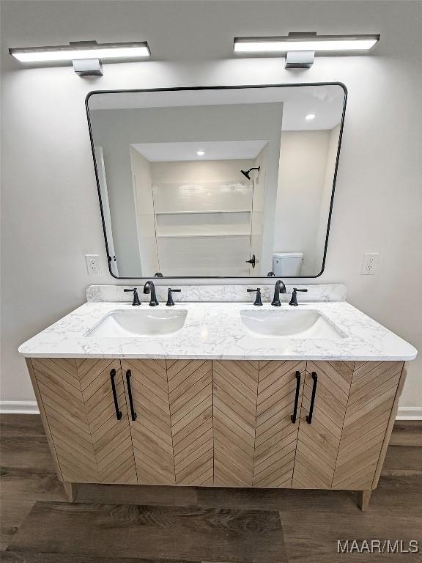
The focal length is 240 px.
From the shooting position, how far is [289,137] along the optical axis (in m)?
1.27

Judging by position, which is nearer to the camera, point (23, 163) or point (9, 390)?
point (23, 163)

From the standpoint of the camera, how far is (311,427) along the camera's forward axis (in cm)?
105

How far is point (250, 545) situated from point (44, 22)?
8.77ft

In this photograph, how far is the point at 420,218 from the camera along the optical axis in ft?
4.45

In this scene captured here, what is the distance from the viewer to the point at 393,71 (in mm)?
1186

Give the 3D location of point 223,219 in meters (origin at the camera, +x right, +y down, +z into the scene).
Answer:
(0.07, -0.36, 1.38)

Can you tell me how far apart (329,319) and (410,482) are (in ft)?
3.43

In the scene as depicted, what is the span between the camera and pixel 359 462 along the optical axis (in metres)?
1.10

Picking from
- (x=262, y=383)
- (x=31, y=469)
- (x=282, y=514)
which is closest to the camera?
(x=262, y=383)

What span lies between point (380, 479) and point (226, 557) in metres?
0.95

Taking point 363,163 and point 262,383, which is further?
point 363,163

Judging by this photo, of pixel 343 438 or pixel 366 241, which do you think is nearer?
pixel 343 438

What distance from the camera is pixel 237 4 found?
3.71 ft

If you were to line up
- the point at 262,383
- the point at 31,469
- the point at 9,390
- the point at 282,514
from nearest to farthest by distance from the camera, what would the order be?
the point at 262,383
the point at 282,514
the point at 31,469
the point at 9,390

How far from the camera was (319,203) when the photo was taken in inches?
53.3

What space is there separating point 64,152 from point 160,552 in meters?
2.05

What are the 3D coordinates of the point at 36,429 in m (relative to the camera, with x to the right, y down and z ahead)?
(-1.24, 1.05, 1.70)

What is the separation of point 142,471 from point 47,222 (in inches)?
58.4

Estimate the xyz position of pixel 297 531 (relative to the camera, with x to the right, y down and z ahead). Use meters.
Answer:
(0.40, 1.18, 1.12)

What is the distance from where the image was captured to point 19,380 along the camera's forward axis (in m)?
1.77

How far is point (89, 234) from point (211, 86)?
1069 mm

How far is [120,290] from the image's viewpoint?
152cm
